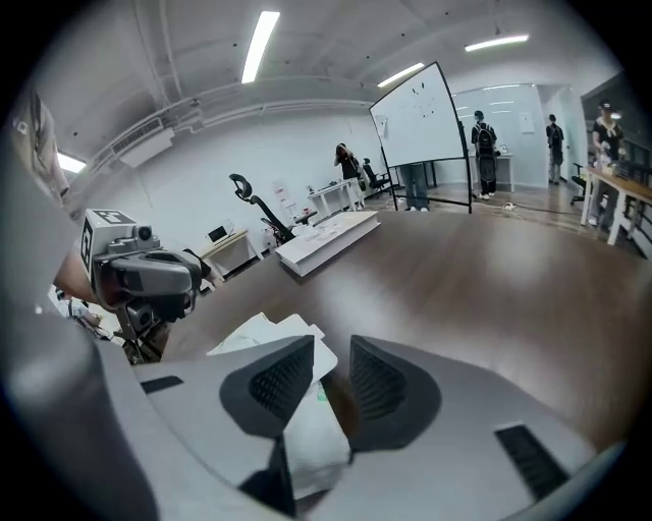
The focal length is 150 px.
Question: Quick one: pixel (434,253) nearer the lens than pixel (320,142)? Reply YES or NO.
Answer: YES.

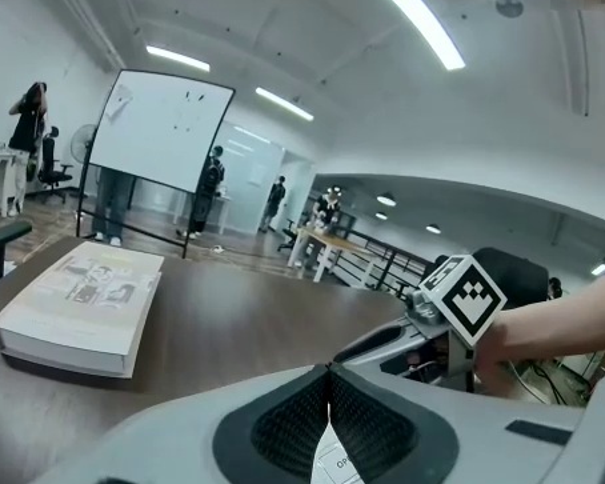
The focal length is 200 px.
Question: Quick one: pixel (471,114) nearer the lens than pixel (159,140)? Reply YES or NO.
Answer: NO.

